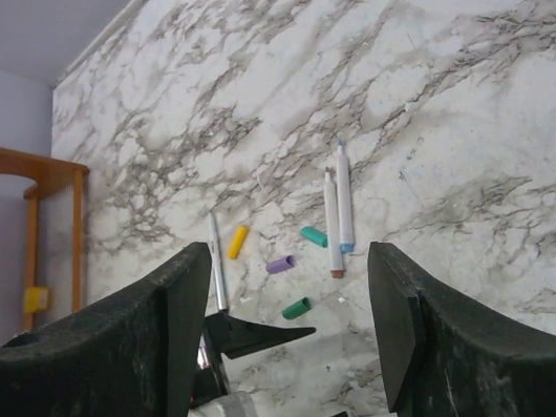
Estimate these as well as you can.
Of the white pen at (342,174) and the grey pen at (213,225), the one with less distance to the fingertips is the white pen.
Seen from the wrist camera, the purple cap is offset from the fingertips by 2cm to the left.
